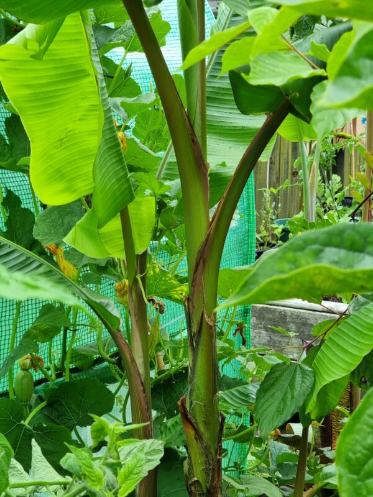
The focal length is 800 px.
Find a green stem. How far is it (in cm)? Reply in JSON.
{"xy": [12, 346], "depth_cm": 252.4}
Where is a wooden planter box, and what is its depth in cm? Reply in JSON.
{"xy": [290, 322], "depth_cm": 462.8}
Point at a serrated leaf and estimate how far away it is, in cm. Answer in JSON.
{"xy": [75, 403], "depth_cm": 257.6}
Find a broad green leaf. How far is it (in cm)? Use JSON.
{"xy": [107, 157], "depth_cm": 227.3}
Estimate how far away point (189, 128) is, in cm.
219.5
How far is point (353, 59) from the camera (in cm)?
124.5
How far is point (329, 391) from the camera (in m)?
2.337
